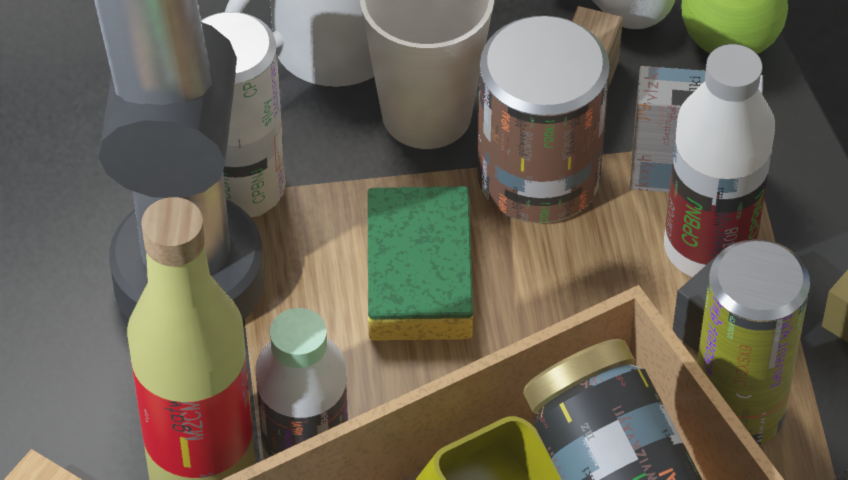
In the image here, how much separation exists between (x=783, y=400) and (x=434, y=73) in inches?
11.05

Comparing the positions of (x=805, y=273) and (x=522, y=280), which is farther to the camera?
(x=522, y=280)

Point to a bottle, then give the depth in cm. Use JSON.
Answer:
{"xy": [719, 161], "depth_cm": 154.2}

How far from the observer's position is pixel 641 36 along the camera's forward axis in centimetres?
174.4

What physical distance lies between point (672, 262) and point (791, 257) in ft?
0.559

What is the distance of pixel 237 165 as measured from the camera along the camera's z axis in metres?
1.612

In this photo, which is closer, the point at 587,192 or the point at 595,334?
the point at 595,334

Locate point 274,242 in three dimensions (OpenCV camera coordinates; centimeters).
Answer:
(-8.9, 0.1, 164.8)

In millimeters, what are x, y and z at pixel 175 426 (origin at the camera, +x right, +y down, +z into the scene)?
(-131, 98, 1464)

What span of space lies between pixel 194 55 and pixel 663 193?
353 millimetres

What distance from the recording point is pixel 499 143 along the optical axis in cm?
160.7

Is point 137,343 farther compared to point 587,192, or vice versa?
point 587,192

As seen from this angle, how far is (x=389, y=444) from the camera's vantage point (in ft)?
4.961

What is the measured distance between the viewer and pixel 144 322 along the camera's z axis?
1.418 meters

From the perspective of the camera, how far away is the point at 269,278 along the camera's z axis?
163.3 cm

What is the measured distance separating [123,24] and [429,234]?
0.281 meters

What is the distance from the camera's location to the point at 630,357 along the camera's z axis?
1.443 metres

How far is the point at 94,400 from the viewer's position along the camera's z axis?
1582 mm
